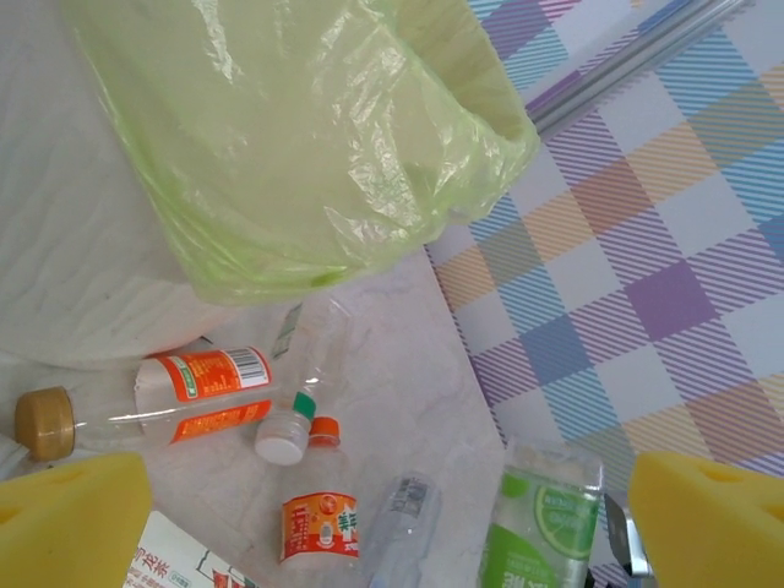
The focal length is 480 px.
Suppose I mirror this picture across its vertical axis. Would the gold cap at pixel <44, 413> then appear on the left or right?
Right.

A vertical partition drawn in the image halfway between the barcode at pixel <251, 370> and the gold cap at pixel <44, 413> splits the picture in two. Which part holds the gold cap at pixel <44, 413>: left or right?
Left.

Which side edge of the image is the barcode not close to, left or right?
Right.

